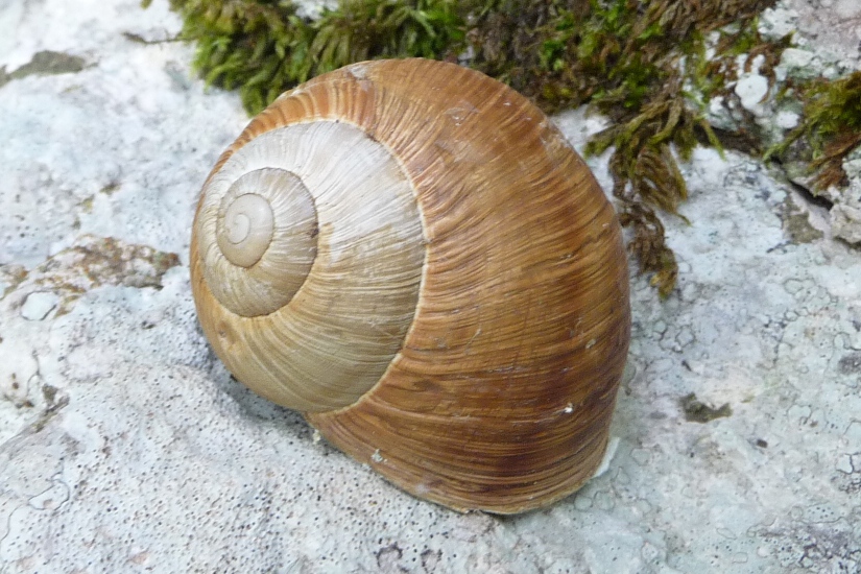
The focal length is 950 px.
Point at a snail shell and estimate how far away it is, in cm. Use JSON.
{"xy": [420, 282], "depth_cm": 7.7}
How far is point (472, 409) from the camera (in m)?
0.079
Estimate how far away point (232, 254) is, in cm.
7.8
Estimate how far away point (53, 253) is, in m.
0.100
